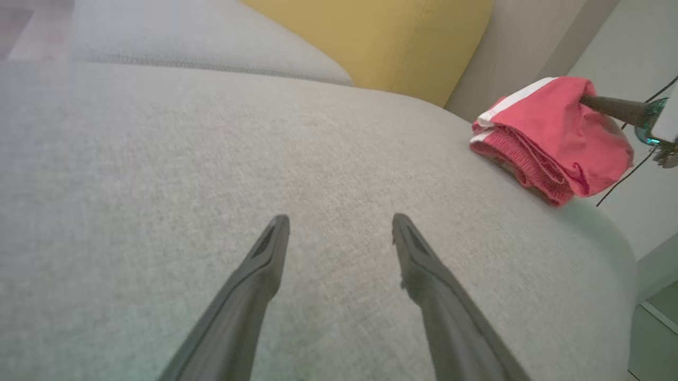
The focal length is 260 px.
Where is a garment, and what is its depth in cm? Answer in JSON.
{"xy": [550, 142], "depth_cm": 28.4}
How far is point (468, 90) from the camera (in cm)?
79.1
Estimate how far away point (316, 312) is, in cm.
11.2
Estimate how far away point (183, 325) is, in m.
0.09
